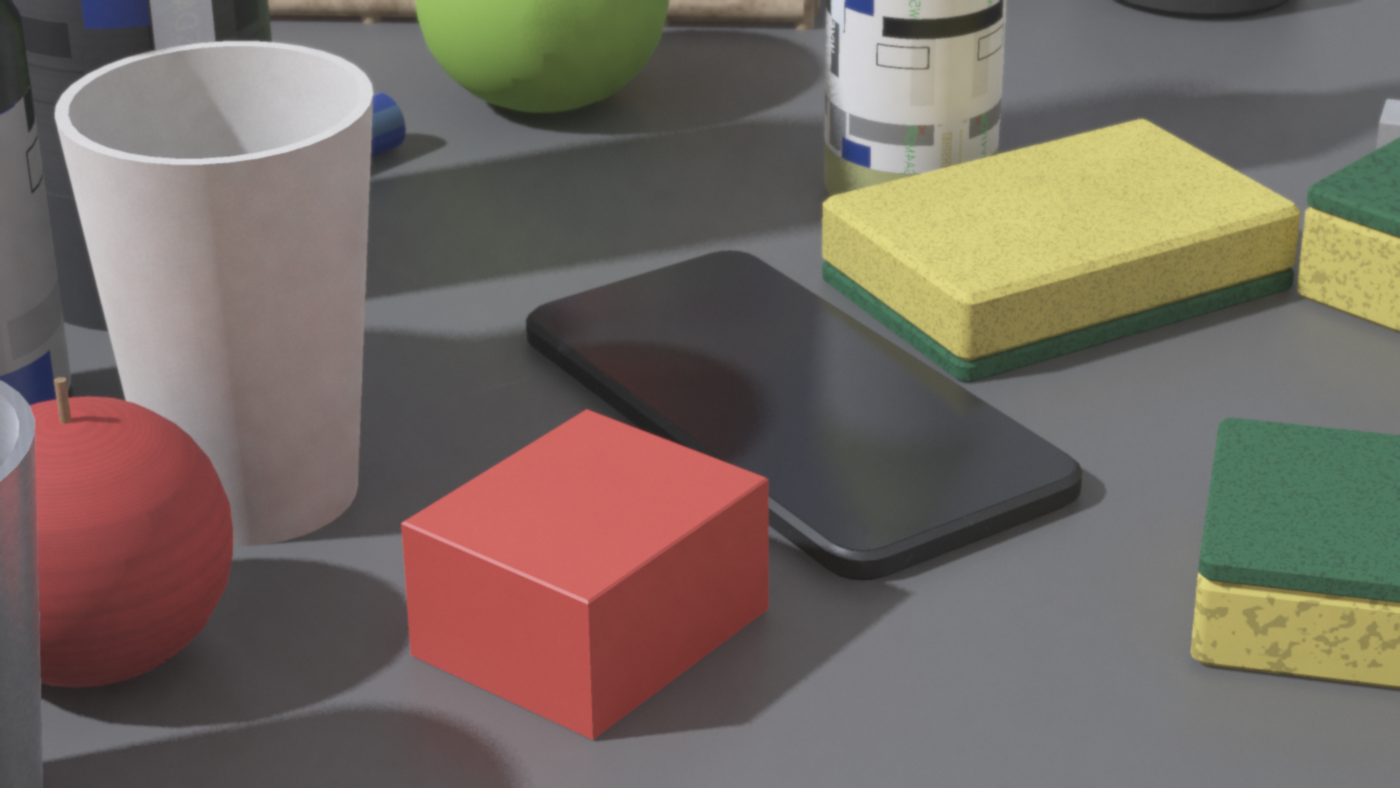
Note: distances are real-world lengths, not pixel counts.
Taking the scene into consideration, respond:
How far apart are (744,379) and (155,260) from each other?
0.555 ft

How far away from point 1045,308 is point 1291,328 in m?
0.07

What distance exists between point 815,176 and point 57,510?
0.33m

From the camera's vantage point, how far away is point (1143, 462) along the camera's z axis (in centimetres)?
69.4

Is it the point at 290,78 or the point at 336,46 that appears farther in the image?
the point at 336,46

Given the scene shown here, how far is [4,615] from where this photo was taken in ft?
1.70

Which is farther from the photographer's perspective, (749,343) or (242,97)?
(749,343)

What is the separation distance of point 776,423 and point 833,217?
0.09 meters

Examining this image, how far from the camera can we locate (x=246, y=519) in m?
0.66

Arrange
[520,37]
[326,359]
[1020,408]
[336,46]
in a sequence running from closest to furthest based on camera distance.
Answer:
[326,359] < [1020,408] < [520,37] < [336,46]

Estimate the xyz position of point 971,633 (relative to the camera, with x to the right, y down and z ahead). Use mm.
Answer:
(62, 55, 628)

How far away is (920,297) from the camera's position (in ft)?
2.42

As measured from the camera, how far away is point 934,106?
31.63 inches

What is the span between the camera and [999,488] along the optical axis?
26.29 inches

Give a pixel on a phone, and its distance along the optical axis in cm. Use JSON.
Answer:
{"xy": [806, 411], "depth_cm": 70.2}

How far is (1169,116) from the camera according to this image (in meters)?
0.89

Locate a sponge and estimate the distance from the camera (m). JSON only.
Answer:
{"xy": [1057, 247], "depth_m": 0.744}

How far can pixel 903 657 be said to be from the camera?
0.62 meters

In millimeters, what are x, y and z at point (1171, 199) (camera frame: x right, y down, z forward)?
(133, -55, 770)
